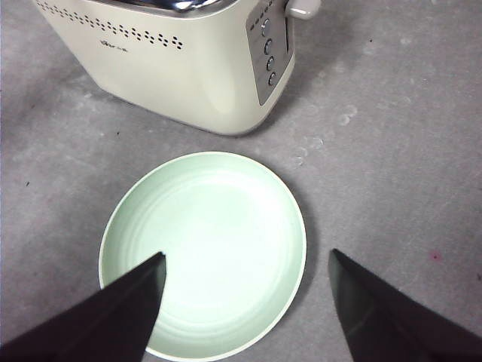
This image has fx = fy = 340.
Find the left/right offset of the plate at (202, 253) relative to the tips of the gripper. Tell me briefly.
Looks like 4.5 cm to the left.

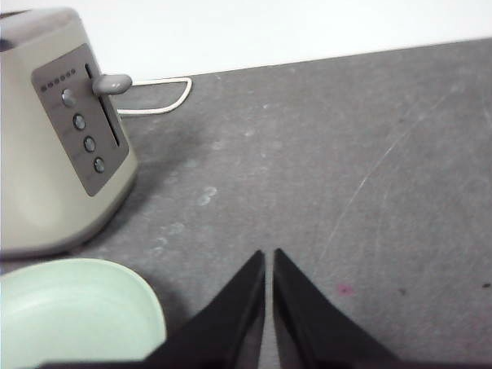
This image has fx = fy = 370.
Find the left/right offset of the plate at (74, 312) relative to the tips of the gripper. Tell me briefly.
Looks like 14.3 cm to the left.

